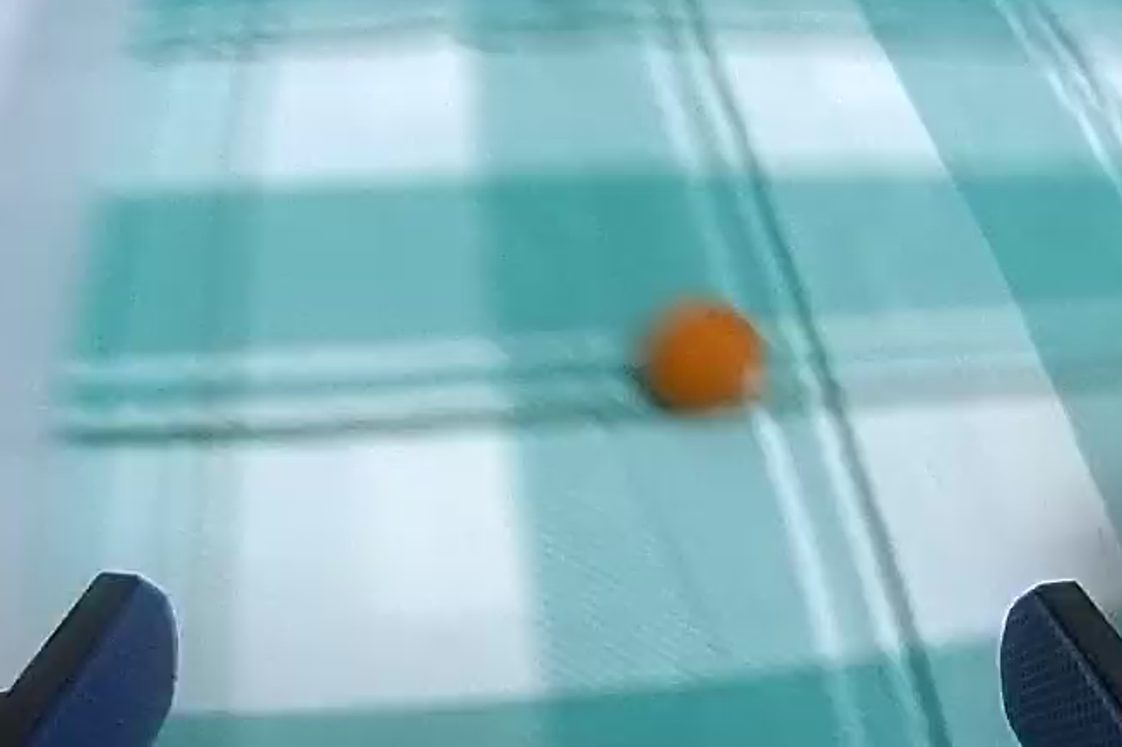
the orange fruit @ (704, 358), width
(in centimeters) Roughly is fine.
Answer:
3
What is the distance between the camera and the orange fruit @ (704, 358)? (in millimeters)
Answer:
278
